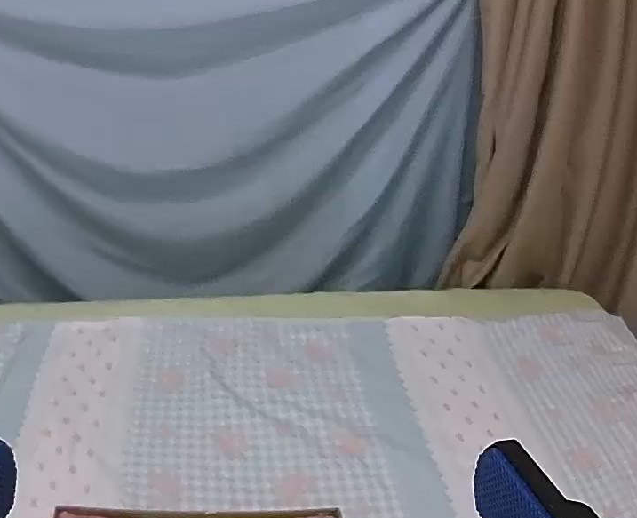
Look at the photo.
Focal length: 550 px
i need the depth for the blue cloth at (177, 134) Around 1013mm.
Do you think the point at (236, 248) or the point at (397, 456) is closer to the camera? The nearer one is the point at (397, 456).
From the camera, how far is the point at (55, 428)? 692mm, roughly.
Quick one: depth of the point at (99, 91)? 944mm, roughly.
If I'm looking through this camera, how far away is the point at (338, 359)? Maybe 891mm.
The point at (27, 19) is how far from the camera? Close to 853mm.
I'd like the distance from the camera to the point at (405, 383). Around 859mm.
